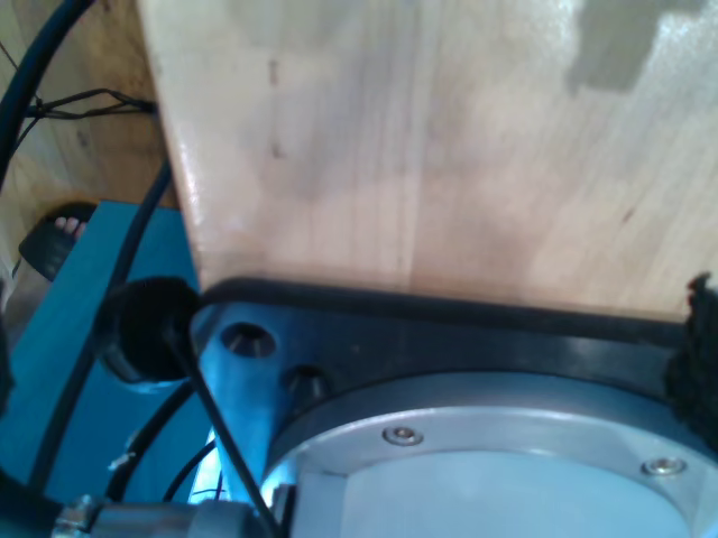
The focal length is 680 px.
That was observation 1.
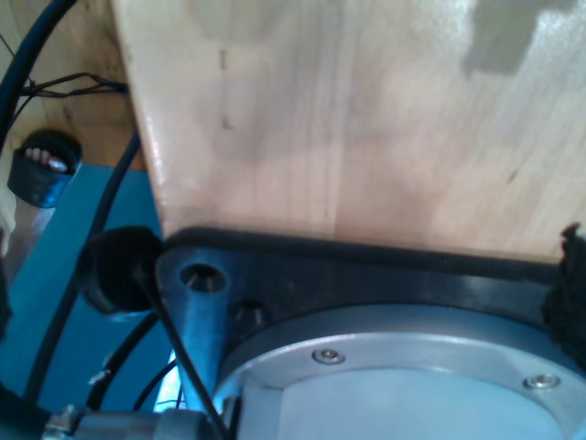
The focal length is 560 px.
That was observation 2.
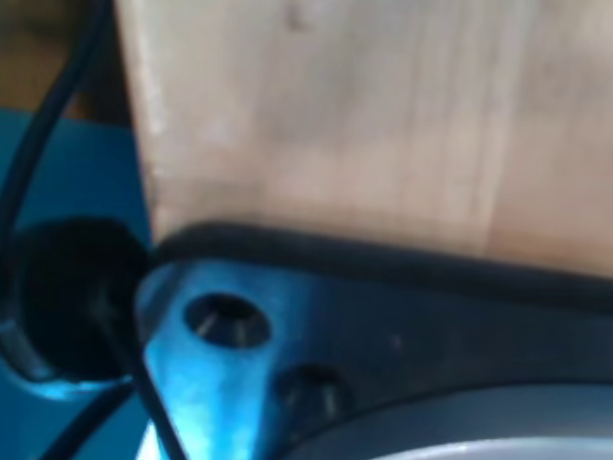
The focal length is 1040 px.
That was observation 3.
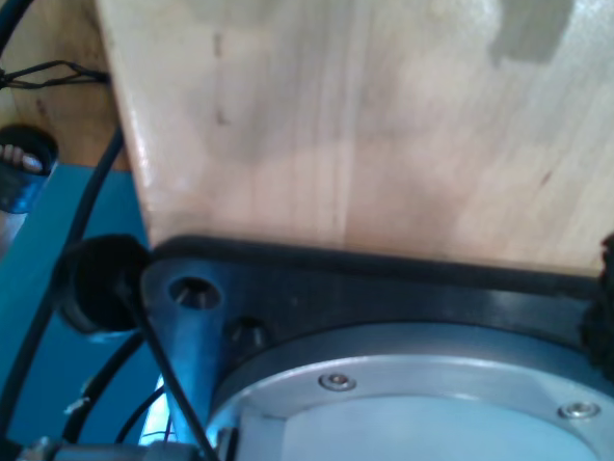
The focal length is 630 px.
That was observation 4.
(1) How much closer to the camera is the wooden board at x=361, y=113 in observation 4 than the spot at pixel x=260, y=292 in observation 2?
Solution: 3.6 cm.
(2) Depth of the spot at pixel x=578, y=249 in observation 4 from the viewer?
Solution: 13.0 cm.
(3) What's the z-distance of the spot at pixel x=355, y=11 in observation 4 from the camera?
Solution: 9.9 cm.
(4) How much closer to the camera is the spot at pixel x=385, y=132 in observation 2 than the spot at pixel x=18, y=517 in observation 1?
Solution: 5.7 cm.
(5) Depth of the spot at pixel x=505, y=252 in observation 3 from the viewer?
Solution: 13.1 cm.
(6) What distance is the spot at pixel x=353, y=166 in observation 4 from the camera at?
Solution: 12.0 cm.
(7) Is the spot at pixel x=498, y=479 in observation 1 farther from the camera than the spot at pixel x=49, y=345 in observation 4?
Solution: No.
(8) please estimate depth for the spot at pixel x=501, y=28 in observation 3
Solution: 10.8 cm.
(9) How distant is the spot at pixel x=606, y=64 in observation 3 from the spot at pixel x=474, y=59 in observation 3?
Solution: 1.4 cm.
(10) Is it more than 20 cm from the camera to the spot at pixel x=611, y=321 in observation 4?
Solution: No.
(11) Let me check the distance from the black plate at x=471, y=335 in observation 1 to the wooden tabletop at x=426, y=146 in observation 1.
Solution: 4.2 cm.
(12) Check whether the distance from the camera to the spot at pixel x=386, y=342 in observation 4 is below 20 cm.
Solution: Yes.
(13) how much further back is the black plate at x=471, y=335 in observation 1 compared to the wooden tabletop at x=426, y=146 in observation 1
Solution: 2.4 cm.
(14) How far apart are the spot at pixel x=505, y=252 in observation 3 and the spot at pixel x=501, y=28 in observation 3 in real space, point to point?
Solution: 3.3 cm.
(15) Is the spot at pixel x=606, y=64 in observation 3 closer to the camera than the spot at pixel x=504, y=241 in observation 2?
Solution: Yes.
